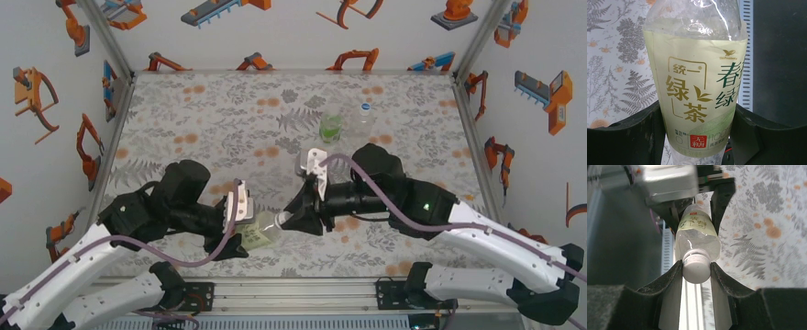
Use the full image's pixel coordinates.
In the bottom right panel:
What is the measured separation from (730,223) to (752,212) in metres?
0.092

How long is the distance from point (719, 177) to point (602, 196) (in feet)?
2.438

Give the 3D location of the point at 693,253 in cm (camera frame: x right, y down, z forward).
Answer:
(-0.3, 0.7, 14.8)

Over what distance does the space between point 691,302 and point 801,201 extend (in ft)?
1.941

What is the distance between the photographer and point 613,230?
59.1 centimetres

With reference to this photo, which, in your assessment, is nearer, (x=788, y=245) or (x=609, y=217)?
(x=788, y=245)

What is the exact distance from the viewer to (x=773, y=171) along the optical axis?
55.5 centimetres

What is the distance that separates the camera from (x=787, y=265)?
1.349 ft

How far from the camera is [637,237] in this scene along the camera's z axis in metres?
0.553

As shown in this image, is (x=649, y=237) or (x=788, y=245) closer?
(x=788, y=245)

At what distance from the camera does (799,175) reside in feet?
1.719

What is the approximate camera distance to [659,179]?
106mm

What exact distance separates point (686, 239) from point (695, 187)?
2.73 inches

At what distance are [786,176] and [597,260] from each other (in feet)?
2.657

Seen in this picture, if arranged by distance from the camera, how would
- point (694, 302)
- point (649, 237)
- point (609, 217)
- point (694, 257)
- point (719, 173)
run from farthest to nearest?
point (609, 217), point (649, 237), point (719, 173), point (694, 257), point (694, 302)

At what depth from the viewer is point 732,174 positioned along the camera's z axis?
59.0 cm

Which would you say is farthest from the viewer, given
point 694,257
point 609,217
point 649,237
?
point 609,217

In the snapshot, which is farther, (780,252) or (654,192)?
(780,252)

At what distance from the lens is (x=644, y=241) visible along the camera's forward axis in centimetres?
54.0

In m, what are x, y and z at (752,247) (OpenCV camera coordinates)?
(0.182, -0.001, 0.452)

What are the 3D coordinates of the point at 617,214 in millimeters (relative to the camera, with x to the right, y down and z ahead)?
(-354, -148, 622)

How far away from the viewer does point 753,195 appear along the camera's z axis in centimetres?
52.8
